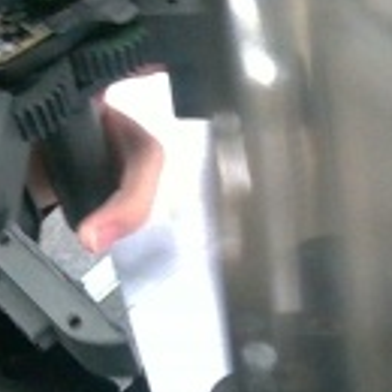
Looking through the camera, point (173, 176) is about 34 centimetres away.
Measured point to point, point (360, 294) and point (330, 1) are 3 centimetres apart.
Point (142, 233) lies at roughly 33 centimetres from the camera.
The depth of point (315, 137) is 6 centimetres.
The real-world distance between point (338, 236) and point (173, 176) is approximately 28 centimetres.
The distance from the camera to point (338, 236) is 6 centimetres.
